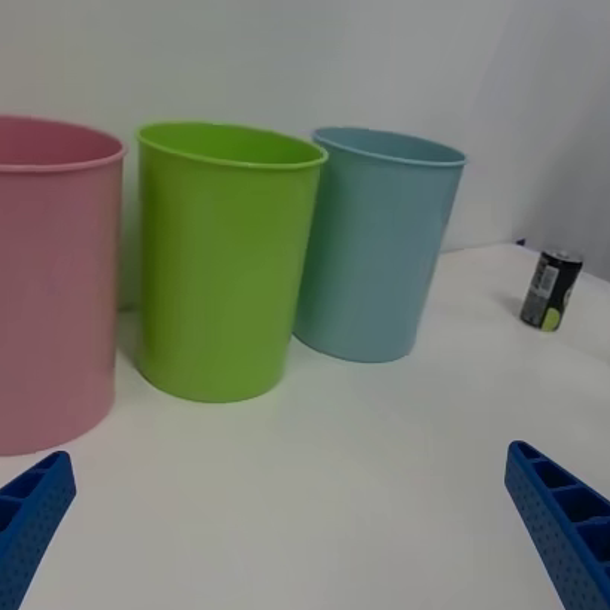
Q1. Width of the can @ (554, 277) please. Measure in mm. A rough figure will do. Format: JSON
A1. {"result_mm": 48}

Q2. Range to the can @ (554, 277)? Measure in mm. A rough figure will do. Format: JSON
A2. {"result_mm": 718}

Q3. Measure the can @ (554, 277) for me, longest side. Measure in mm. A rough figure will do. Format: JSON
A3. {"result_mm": 101}

